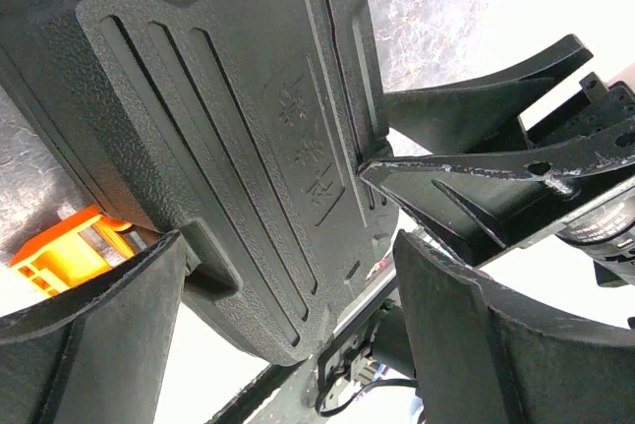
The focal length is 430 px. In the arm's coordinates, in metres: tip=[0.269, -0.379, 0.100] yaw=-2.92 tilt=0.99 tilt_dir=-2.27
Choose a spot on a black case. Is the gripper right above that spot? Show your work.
Black case: at (183, 64)
Going straight down, the gripper lands at: (243, 224)
Gap right in the image ≈ -0.021 m
Gap up in the image ≈ 0.060 m
Image right, in the arm's axes = (cos(yaw), sin(yaw)) = (cos(-2.92), sin(-2.92)) = (-0.976, -0.220)
Image up, in the arm's axes = (-sin(yaw), cos(yaw)) = (0.220, -0.976)
Move = gap right × image right + gap up × image up = -0.021 × (-0.976, -0.220) + 0.060 × (0.220, -0.976) = (0.034, -0.054) m
Target = tip + move = (0.269, -0.379) + (0.034, -0.054) = (0.303, -0.433) m
Distance to move = √(0.034² + (-0.054)²) = 0.064 m
Lined up (within 0.02 m)? 0.064 ≥ 0.02, so no
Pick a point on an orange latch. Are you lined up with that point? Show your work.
Orange latch: at (55, 261)
Going straight down, the gripper lands at: (243, 224)
Gap right in the image ≈ -0.047 m
Gap up in the image ≈ -0.016 m
Image right, in the arm's axes = (cos(yaw), sin(yaw)) = (cos(-2.92), sin(-2.92)) = (-0.976, -0.220)
Image up, in the arm's axes = (-sin(yaw), cos(yaw)) = (0.220, -0.976)
Move = gap right × image right + gap up × image up = -0.047 × (-0.976, -0.220) + (-0.016) × (0.220, -0.976) = (0.042, 0.026) m
Target = tip + move = (0.269, -0.379) + (0.042, 0.026) = (0.311, -0.353) m
Distance to move = √(0.042² + 0.026²) = 0.049 m
Lined up (within 0.02 m)? 0.049 ≥ 0.02, so no
